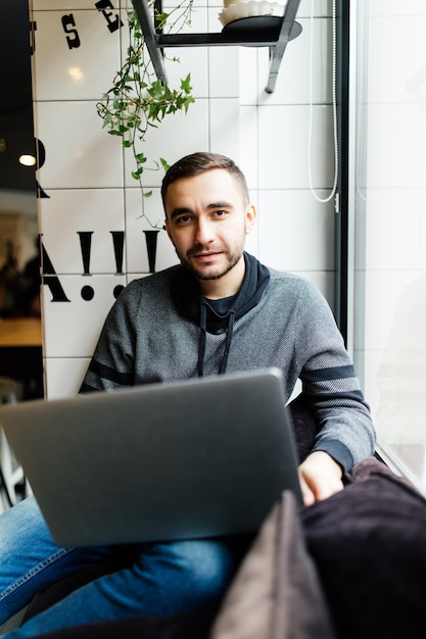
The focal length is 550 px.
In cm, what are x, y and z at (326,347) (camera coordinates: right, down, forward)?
(27, 7, 133)

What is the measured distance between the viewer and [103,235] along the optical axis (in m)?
1.78

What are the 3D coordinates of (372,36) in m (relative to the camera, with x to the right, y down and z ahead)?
(0.46, -0.81, 1.58)

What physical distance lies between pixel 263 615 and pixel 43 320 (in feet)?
4.71

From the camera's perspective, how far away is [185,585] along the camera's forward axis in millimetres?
840

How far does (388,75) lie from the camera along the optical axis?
4.77ft

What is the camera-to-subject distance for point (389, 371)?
1.50m

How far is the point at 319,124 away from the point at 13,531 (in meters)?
1.43

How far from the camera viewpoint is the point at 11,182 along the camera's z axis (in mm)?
1835

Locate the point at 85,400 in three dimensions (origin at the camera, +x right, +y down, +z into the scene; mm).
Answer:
(-170, 108, 736)

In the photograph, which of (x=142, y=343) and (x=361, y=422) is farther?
(x=142, y=343)

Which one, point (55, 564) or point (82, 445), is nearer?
point (82, 445)

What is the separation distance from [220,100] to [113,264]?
2.01 feet

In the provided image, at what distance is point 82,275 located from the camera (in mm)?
1793

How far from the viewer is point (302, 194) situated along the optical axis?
1762mm

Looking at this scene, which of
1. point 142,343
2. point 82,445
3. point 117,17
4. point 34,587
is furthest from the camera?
point 117,17

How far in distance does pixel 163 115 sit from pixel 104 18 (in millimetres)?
409

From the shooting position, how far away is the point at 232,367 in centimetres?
138

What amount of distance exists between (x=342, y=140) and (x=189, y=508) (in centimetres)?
130

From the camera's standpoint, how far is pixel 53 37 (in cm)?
174

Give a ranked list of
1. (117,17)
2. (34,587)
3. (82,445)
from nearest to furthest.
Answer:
(82,445) < (34,587) < (117,17)

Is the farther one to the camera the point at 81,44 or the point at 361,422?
the point at 81,44

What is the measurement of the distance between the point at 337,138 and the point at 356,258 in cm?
38
